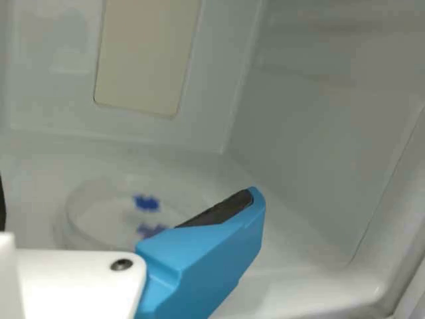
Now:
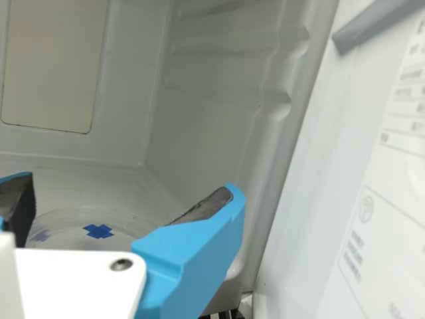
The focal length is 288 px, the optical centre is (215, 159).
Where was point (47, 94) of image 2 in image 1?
[138, 74]
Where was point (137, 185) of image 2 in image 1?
[225, 174]
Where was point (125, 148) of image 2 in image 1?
[207, 133]
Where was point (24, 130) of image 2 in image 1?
[115, 112]
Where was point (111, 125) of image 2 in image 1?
[195, 109]
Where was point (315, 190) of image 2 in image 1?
out of view
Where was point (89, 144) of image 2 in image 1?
[173, 128]
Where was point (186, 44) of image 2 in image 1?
[291, 20]
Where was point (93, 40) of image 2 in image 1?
[186, 16]
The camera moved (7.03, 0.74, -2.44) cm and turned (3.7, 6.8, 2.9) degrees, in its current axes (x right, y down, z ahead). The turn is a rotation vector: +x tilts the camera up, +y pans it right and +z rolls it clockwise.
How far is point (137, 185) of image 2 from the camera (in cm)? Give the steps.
Match in image 1: (225, 174)
Lens distortion: small
With the camera's turn undone = (225, 174) rotated by (-3.7, -6.8, -2.9) degrees = (192, 193)
Parallax in x = 192 - 137 = 55 px
Pixels from centre = 192 - 215 = -23 px
Depth = (focal length × move right - pixels from centre × move ahead) / parallax = (288 × 7.03 - (-23) × (-2.44)) / 55 = (2024.64 - 56.12) / 55 = 1968.52 / 55 = 35.8 cm
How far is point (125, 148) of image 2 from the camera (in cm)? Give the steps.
Match in image 1: (207, 133)
Lens distortion: small
With the camera's turn undone = (207, 133) rotated by (-3.7, -6.8, -2.9) degrees = (172, 153)
Parallax in x = 172 - 125 = 47 px
Pixels from centre = 172 - 215 = -43 px
Depth = (focal length × move right - pixels from centre × move ahead) / parallax = (288 × 7.03 - (-43) × (-2.44)) / 47 = (2024.64 - 104.92) / 47 = 1919.72 / 47 = 40.8 cm
